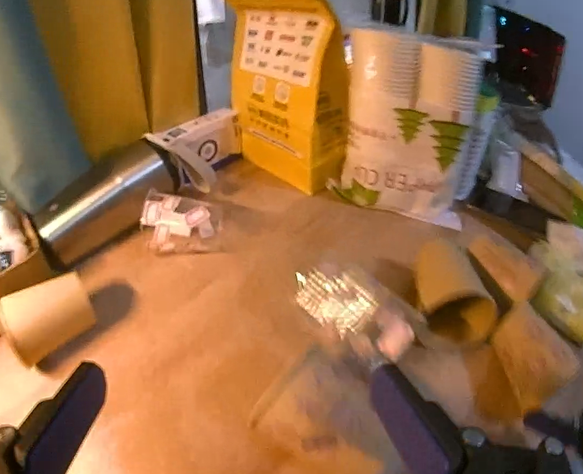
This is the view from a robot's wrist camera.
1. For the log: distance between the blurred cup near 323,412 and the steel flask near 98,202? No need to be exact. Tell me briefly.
Somewhere around 29 centimetres.
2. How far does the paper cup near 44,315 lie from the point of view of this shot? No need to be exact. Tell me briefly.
20 centimetres from the camera.
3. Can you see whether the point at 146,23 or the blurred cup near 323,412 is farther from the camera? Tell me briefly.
The point at 146,23, by depth.
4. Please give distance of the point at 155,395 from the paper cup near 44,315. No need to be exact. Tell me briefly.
roughly 11 centimetres
